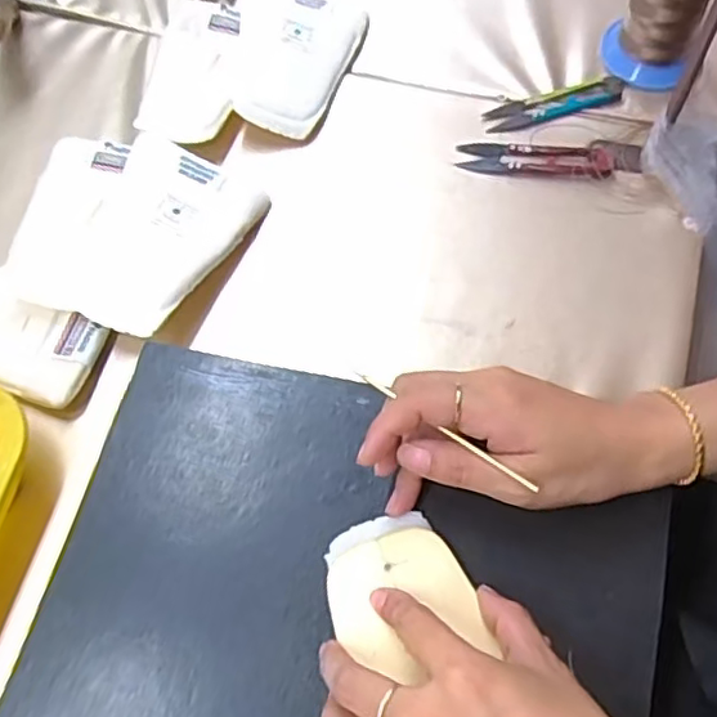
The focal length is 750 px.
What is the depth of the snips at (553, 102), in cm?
51.7
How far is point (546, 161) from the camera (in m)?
0.492
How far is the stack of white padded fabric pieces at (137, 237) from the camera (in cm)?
46.5
